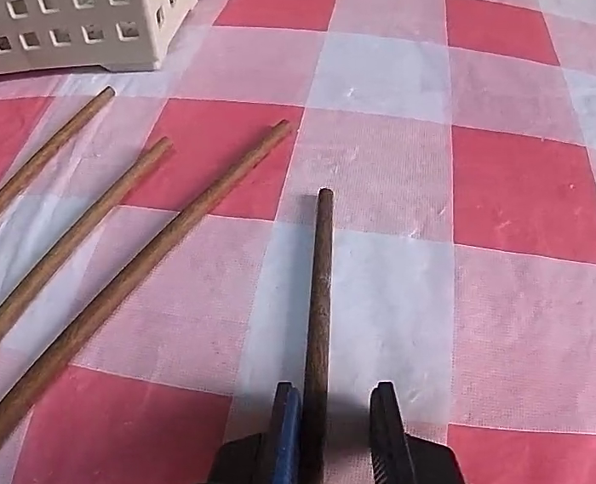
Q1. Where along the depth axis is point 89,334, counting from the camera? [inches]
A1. 5.7 in

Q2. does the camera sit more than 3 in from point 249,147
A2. yes

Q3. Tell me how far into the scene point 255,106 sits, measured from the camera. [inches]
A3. 8.0 in

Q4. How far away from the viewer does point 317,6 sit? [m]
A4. 0.250 m

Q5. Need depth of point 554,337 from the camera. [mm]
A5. 140 mm

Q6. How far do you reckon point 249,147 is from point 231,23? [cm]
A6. 9.2 cm

